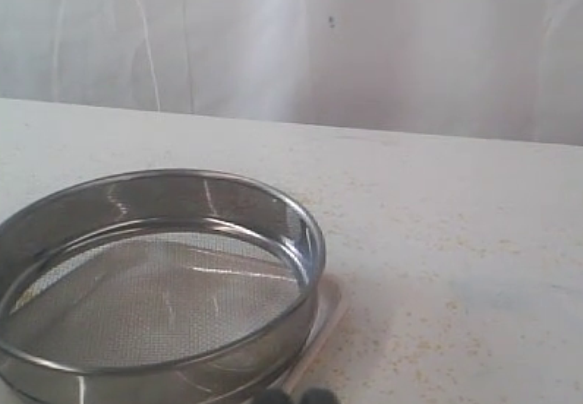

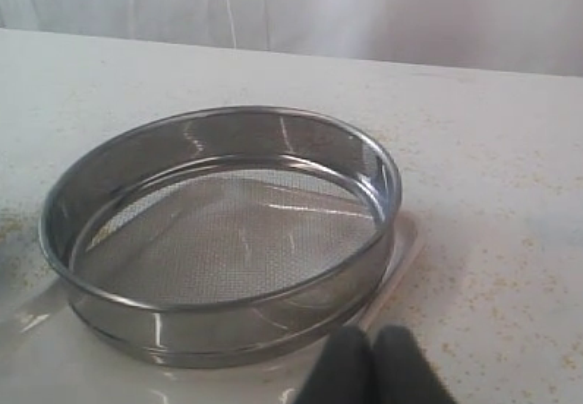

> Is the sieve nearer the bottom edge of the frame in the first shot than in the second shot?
Yes
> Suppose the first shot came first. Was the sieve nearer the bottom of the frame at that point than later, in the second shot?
Yes
